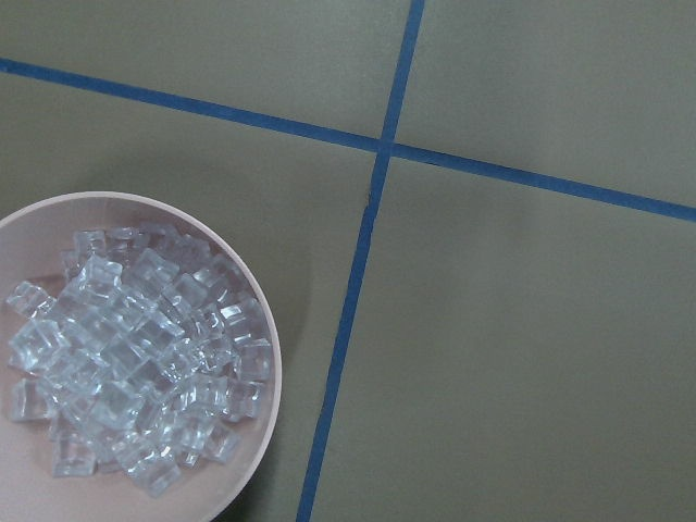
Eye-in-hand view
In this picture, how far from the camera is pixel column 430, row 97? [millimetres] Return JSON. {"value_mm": 373}
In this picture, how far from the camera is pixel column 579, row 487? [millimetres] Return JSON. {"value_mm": 371}
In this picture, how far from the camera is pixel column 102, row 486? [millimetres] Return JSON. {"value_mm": 325}
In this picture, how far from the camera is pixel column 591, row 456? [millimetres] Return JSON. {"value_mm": 371}
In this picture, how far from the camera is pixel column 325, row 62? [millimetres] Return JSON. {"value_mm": 374}
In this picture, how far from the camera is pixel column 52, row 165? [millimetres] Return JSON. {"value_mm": 372}
